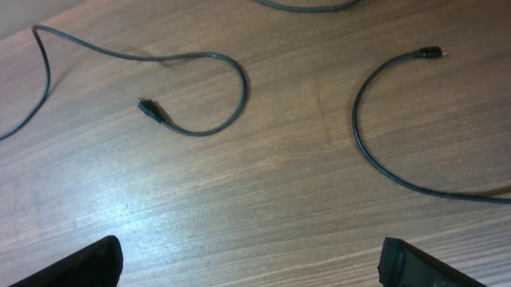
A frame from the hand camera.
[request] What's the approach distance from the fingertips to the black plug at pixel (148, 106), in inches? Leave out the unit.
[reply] 11.9
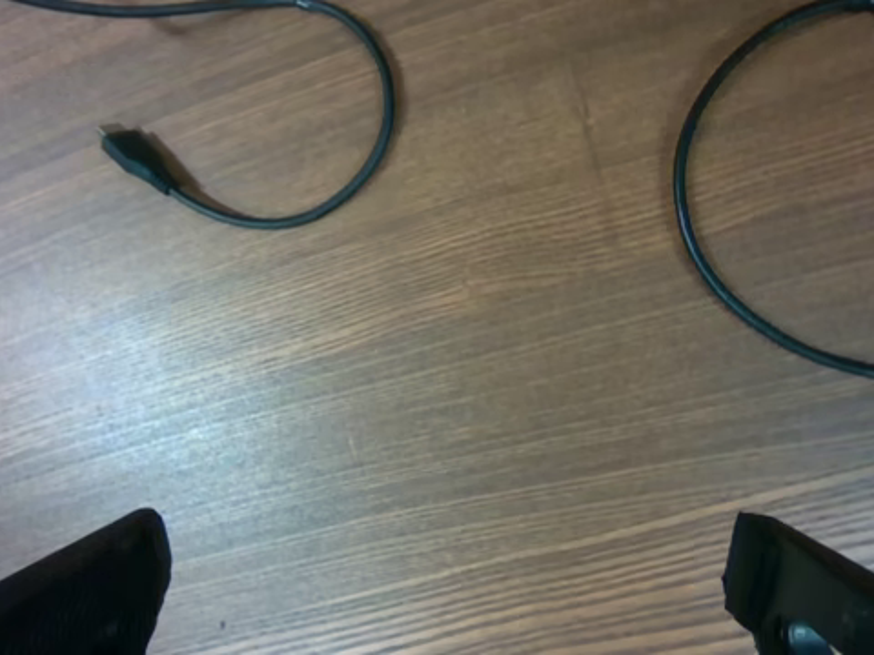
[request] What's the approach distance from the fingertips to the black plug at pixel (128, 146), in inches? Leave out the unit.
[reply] 9.7
